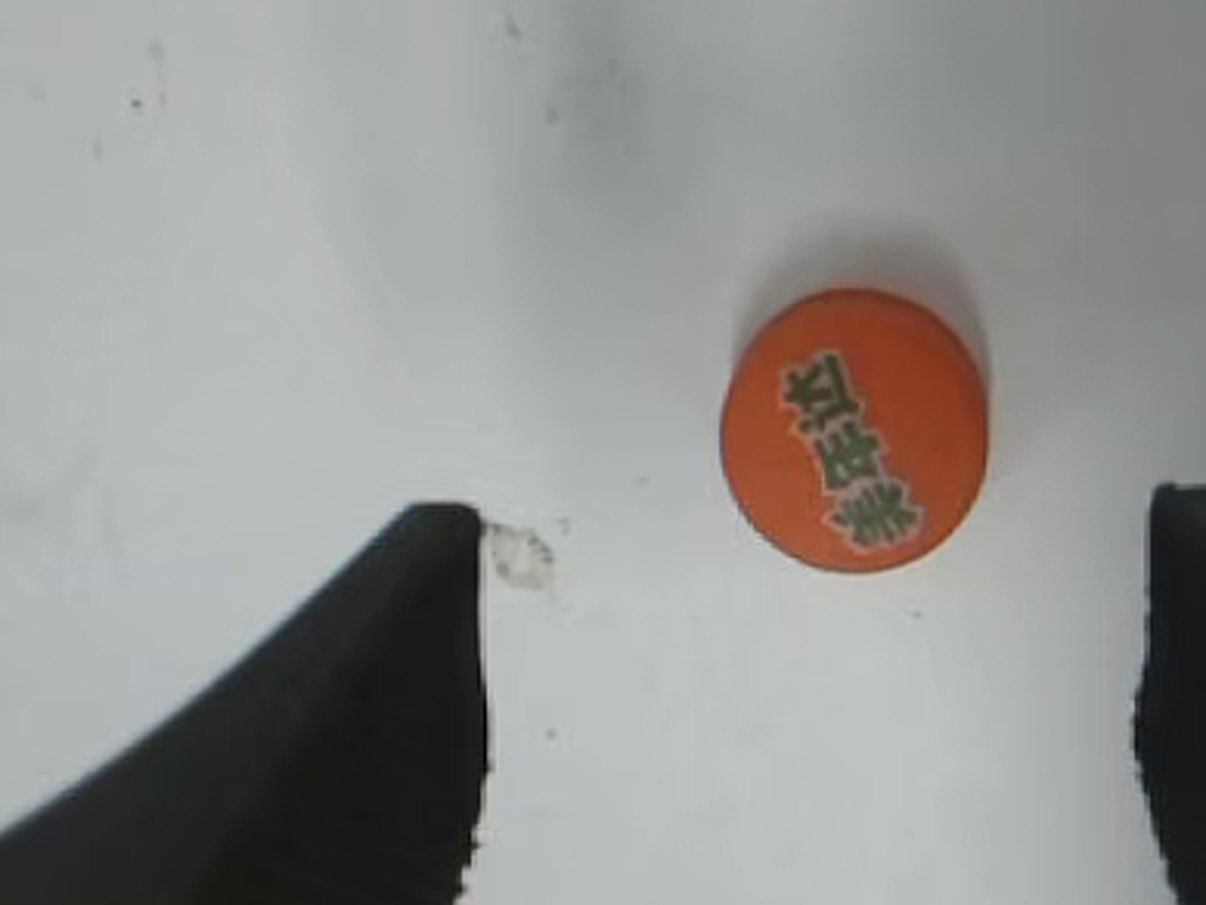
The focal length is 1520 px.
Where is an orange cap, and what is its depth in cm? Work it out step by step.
Position in the image: (857, 423)
Edge pixels: (855, 292), (855, 571)
Apparent span = 571 - 292 = 279 px
Actual span ≈ 2.9 cm
Distance from the camera = focal length × actual span / apparent span = 1520 × 2.9 / 279 = 15.8 cm
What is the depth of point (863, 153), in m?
0.159
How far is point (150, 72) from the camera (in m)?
0.164
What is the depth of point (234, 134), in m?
0.165
